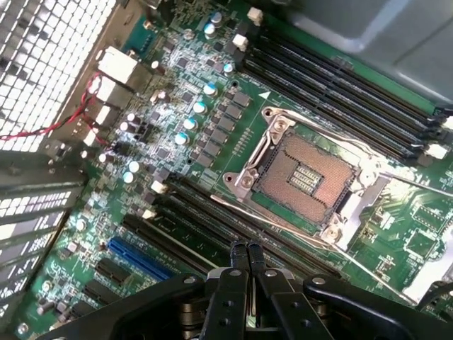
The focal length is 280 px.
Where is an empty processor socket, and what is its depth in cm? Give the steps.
Location: (304, 174)
Endpoints: (267, 157), (340, 199)
Apparent size = sqrt((340 - 267)**2 + (199 - 157)**2) = 84 px
Physical size ~ 5.9 cm
Distance = focal length * physical size / apparent size = 280 * 5.9 / 84 = 19.7 cm
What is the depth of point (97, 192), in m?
0.220
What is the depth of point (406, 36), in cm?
15.3
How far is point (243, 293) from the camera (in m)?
0.093
